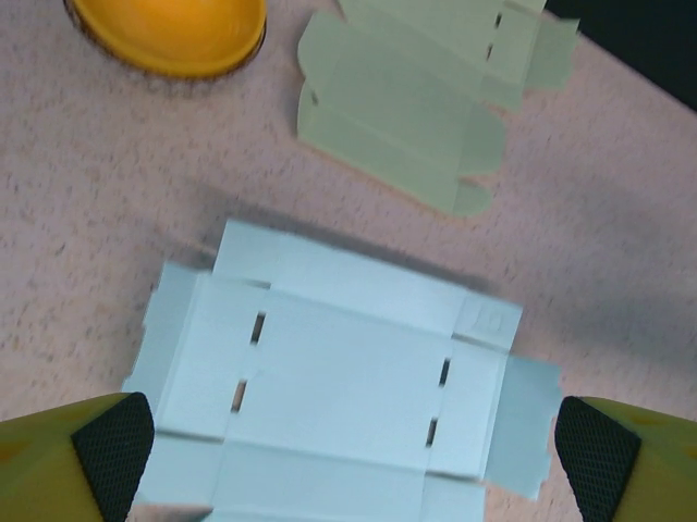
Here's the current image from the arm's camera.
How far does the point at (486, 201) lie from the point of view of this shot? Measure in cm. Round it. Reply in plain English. It's 40 cm away.
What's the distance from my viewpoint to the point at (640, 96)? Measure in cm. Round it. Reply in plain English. Approximately 54 cm.
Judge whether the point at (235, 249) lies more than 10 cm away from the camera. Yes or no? Yes
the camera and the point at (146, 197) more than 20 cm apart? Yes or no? Yes
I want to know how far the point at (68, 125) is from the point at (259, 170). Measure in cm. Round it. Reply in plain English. My estimate is 13 cm.
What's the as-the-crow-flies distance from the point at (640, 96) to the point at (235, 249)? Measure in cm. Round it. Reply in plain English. 56 cm or so.
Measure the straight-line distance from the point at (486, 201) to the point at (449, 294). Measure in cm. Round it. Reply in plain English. Around 12 cm.
